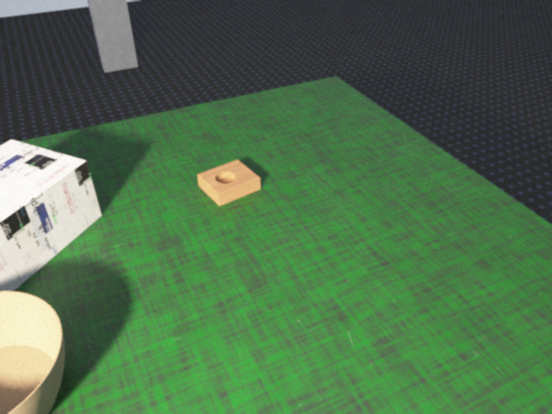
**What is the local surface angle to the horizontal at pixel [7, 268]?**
90°.

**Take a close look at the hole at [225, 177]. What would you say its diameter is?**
1.1 inches.

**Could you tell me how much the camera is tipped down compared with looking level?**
38°.

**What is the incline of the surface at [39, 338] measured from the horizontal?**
67°.

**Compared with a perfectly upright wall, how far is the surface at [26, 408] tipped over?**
7°.

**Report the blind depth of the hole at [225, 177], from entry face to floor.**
0.4 inches.

